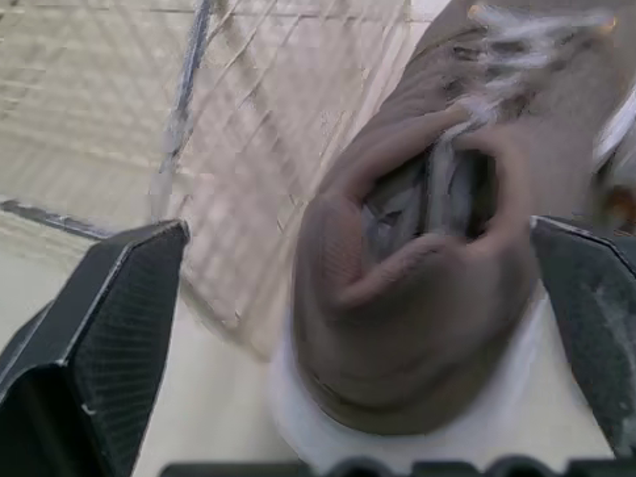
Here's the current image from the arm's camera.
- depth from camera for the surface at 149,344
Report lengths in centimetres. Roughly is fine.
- 8 cm
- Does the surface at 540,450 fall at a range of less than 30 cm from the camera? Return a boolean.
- true
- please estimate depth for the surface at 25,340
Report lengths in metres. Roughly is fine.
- 0.06 m
